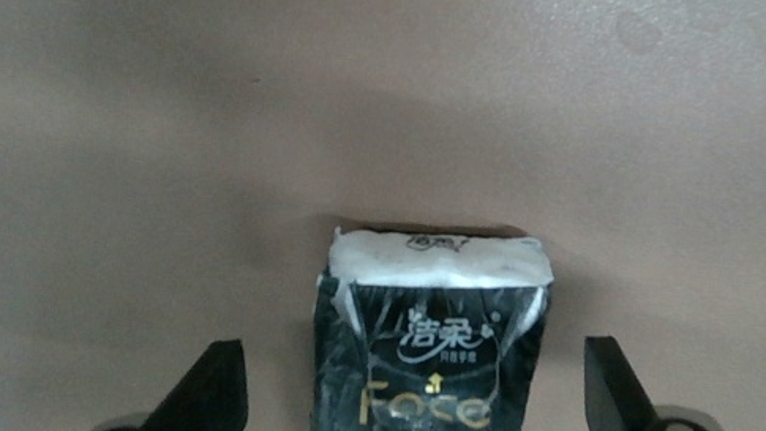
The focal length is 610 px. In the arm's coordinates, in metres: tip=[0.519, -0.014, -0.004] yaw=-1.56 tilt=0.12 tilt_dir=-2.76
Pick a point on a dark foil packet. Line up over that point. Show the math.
Dark foil packet: at (428, 381)
Where the gripper would land: (415, 352)
Offset right in the image ~ 0.003 m
Offset up in the image ~ 0.009 m (measured in the arm's xy plane; from this camera angle, the point appears below the landing spot)
Image right, in the arm's axes = (cos(yaw), sin(yaw)) = (cos(-1.56), sin(-1.56)) = (0.011, -1.000)
Image up, in the arm's axes = (-sin(yaw), cos(yaw)) = (1.000, 0.011)
Move = offset right * image right + offset up * image up = 0.003 * (0.011, -1.000) + 0.009 * (1.000, 0.011) = (0.009, -0.003) m
Goal = tip + move = (0.519, -0.014) + (0.009, -0.003) = (0.528, -0.017) m
Distance to move = sqrt(0.009**2 + (-0.003)**2) = 0.009 m
Lined up already (within 0.02 m)? 0.009 < 0.02, so yes
